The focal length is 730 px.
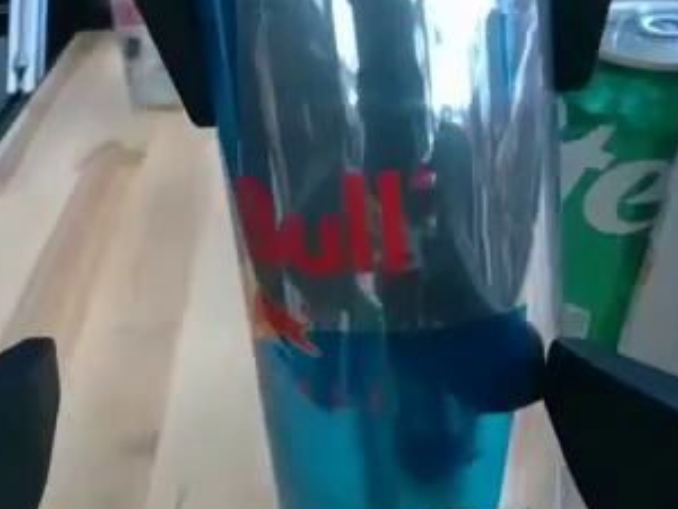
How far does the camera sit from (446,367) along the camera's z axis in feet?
0.348

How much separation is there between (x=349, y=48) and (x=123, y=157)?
1.132 ft

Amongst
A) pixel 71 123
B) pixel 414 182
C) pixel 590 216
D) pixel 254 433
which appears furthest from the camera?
pixel 71 123

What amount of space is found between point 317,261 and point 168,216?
0.274 m

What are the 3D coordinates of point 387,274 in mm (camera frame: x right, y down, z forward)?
(6, 3, 101)

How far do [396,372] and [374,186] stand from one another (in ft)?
0.089

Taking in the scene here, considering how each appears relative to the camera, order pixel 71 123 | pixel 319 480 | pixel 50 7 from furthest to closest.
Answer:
pixel 50 7, pixel 71 123, pixel 319 480

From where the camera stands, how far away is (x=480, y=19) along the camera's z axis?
93 millimetres

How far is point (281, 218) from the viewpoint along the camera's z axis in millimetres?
105

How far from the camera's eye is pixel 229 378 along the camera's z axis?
0.911ft

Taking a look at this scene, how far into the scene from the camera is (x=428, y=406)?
0.108 meters

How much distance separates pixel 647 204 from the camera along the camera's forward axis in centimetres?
22.7

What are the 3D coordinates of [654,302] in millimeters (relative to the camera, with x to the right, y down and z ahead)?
(79, 12, 196)

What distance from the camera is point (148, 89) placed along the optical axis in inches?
17.73

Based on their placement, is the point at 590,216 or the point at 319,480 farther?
the point at 590,216

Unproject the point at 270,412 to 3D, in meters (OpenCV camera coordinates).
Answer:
(-0.012, 0.027, 0.124)

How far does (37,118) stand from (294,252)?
0.405 m

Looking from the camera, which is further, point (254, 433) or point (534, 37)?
point (254, 433)

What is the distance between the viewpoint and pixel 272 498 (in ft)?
0.778

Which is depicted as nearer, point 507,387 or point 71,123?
point 507,387

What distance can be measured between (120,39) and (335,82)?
1.258ft

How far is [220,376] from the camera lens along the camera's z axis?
0.279 meters

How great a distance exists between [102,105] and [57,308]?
20.1 cm
